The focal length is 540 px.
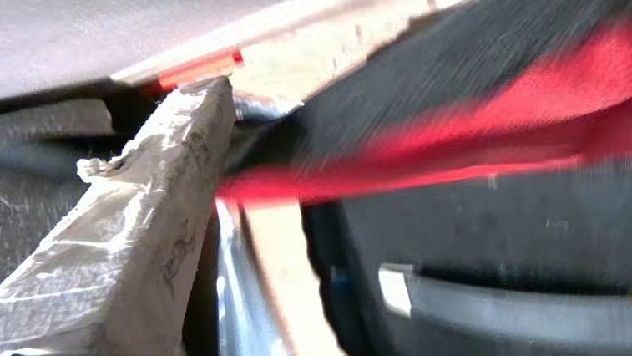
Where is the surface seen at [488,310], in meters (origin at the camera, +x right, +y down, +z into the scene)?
(0.093, 0.071, 0.285)

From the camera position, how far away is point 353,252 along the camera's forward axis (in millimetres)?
350

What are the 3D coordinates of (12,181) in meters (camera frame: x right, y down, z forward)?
(-0.305, 0.002, 0.599)

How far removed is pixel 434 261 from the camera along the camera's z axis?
29.8 centimetres

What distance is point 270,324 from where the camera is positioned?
0.762 metres

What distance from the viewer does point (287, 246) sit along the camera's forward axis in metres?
0.696

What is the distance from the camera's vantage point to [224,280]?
2.520 feet

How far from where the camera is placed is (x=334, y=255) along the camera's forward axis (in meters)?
0.366

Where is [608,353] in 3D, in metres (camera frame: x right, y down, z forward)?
(0.139, 0.084, 0.246)

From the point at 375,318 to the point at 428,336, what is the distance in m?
0.042

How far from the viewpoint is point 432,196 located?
11.35 inches

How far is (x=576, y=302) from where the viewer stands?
24.8 centimetres

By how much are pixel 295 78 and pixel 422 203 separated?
12.22 inches

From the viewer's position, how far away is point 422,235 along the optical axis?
0.976 ft

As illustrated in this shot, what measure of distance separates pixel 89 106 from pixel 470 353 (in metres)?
0.520
